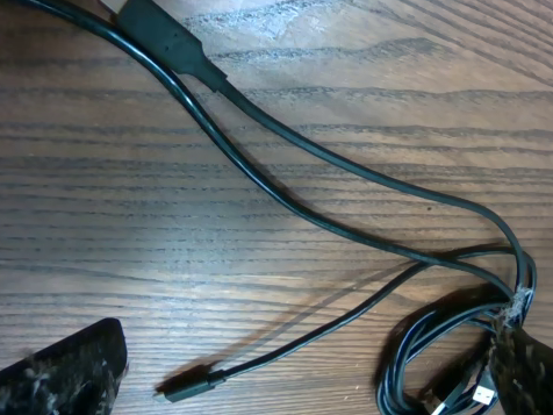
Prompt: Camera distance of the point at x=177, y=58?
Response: Roughly 12.8 centimeters.

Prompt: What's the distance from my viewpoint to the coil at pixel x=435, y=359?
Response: 25.2 centimeters from the camera.

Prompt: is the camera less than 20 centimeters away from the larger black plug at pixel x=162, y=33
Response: Yes

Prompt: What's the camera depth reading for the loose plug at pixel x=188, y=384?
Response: 19.6 centimeters or so.

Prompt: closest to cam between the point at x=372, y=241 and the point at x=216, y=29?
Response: The point at x=216, y=29, I think.

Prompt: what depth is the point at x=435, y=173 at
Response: I'd say 17.7 centimeters.

